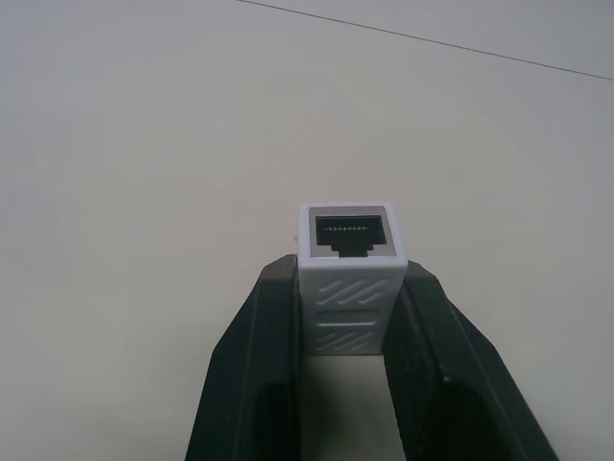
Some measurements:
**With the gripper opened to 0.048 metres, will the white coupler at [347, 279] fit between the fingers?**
Yes

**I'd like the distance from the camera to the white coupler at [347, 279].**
0.073 metres.

